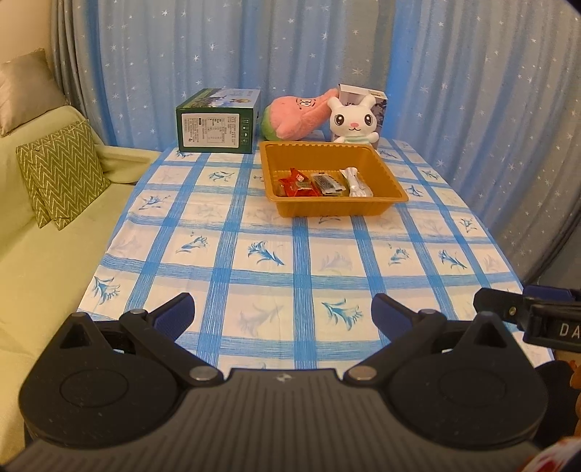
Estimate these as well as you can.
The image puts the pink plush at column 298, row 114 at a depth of 68.8 cm.
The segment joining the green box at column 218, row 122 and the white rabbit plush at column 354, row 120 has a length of 33.8 cm.
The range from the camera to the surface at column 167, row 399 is 4.7 cm.
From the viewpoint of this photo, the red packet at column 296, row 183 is 52.6 cm away.
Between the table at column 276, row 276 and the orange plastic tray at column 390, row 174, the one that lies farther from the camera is the orange plastic tray.
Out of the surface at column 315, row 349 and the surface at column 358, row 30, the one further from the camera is the surface at column 358, row 30.
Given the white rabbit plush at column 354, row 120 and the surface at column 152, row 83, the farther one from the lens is the surface at column 152, row 83.
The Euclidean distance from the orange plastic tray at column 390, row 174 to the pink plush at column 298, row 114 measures 31.2 cm.
